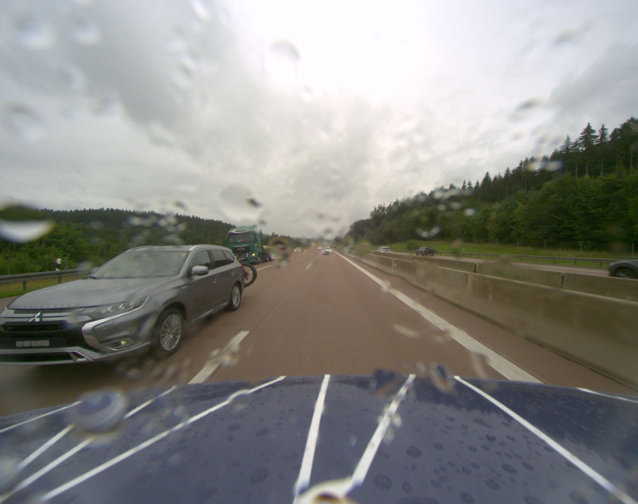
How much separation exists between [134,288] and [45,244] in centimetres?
4020

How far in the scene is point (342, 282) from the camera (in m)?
11.1

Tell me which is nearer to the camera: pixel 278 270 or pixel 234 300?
pixel 234 300

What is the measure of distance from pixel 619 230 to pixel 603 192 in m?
5.70

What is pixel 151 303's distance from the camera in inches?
140

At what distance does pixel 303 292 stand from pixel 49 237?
30574 millimetres

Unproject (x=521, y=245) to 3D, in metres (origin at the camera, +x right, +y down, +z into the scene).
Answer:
(36.23, -1.12, 43.71)

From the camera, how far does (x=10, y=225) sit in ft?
87.4

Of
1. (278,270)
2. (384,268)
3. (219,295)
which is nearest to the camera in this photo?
(219,295)

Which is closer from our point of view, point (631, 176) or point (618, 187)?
point (631, 176)

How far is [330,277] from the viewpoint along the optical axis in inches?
508

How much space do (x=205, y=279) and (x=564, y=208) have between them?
49.9 metres

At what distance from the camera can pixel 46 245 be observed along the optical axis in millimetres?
25779

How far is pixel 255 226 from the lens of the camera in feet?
81.8

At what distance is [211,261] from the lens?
18.4 feet

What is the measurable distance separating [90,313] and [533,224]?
2096 inches

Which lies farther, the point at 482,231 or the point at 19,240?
the point at 482,231

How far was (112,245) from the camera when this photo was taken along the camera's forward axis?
267 feet

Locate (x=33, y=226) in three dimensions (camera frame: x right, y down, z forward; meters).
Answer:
(-32.36, -2.95, 29.89)

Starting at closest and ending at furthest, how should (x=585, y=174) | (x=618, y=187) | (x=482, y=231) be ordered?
(x=618, y=187), (x=585, y=174), (x=482, y=231)

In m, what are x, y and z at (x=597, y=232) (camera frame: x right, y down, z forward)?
(35.63, -2.56, 30.99)

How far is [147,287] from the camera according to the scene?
4098 mm

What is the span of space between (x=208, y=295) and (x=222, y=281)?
2.65 ft
